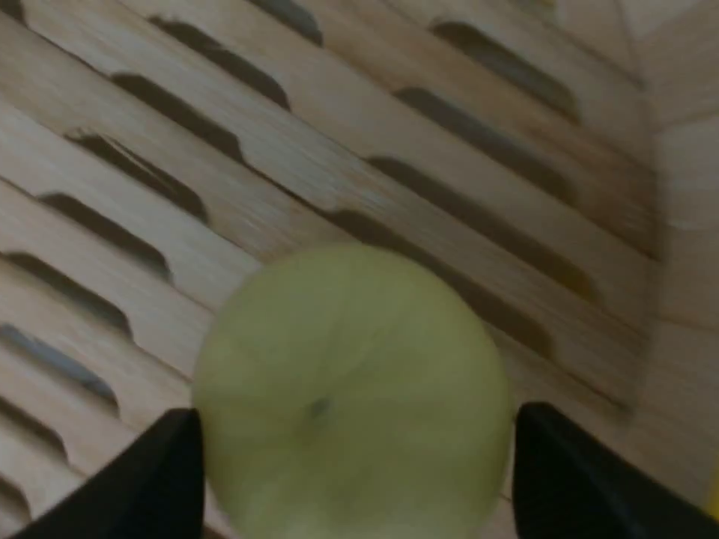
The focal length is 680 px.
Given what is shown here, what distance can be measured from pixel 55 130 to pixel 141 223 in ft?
0.10

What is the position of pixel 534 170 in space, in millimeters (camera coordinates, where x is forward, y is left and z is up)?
(169, -42, 24)

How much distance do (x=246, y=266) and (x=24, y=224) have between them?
0.05 meters

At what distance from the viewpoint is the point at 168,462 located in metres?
0.10

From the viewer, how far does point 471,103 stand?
0.17 m

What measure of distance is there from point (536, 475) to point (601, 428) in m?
0.06

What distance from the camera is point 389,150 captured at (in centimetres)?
16.5

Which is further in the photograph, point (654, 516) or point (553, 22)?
point (553, 22)

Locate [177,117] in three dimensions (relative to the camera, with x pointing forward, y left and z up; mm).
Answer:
(159, 43, 36)

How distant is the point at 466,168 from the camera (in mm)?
166

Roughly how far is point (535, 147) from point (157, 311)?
99 millimetres

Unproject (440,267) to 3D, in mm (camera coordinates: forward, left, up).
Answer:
(166, -20, 0)

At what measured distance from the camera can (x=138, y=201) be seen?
15.5 centimetres

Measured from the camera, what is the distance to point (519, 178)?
6.59 inches

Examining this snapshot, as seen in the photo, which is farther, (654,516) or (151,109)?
(151,109)

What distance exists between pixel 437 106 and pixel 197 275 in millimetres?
71

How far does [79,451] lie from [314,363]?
7.7 cm

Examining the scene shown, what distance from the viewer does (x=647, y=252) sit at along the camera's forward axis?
6.73 inches

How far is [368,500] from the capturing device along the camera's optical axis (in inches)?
4.26

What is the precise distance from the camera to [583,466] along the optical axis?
0.10 meters
